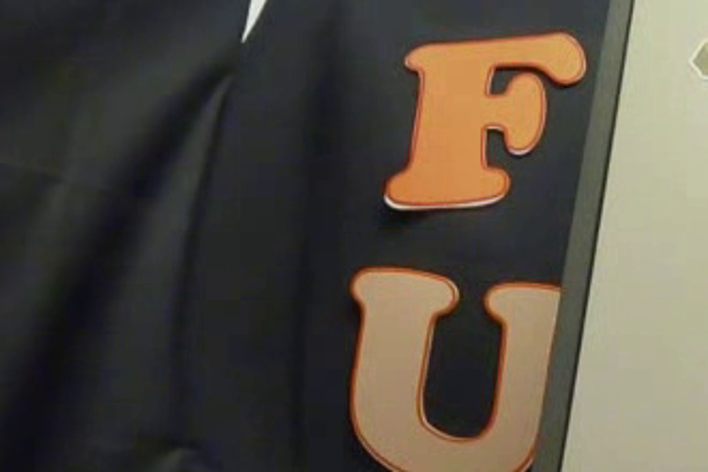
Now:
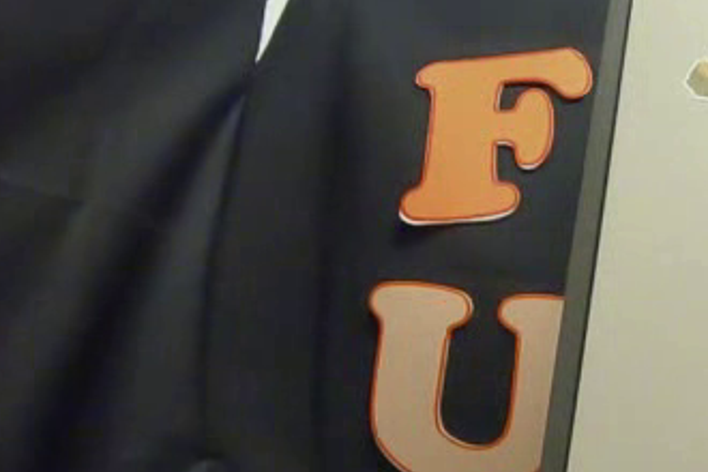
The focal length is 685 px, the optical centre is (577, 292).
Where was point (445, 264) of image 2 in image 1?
[431, 251]
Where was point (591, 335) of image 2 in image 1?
[588, 324]
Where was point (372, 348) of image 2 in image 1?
[353, 336]
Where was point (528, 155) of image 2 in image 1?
[519, 140]
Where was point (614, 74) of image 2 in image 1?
[617, 54]
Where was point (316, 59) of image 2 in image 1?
[303, 39]
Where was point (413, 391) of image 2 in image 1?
[395, 381]
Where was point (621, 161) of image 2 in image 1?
[623, 145]
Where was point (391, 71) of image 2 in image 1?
[380, 53]
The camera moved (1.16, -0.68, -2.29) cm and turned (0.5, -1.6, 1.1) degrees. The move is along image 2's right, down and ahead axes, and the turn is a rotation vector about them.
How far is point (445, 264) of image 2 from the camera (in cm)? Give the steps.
Same point in image 1: (431, 251)
Lens distortion: small
Corrected for the turn = (431, 251) rotated by (-0.5, 1.6, -1.1) degrees = (450, 260)
Shift in x = 450 − 445 = 5 px, too small to triangulate
Depth ≈ 98.4 cm
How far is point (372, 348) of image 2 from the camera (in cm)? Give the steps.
Same point in image 1: (353, 336)
Lens distortion: too large to triangulate
Depth ≈ 99.2 cm
